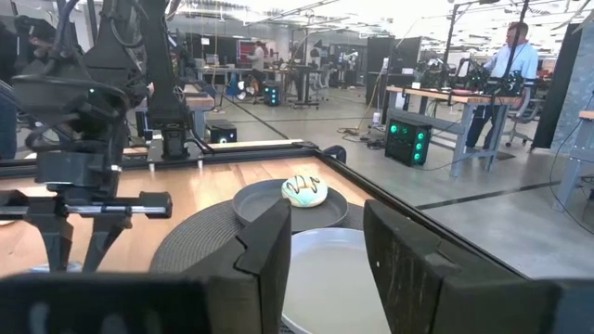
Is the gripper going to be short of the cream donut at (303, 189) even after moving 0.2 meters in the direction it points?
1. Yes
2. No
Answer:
1
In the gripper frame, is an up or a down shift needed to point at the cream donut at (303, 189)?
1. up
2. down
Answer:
2
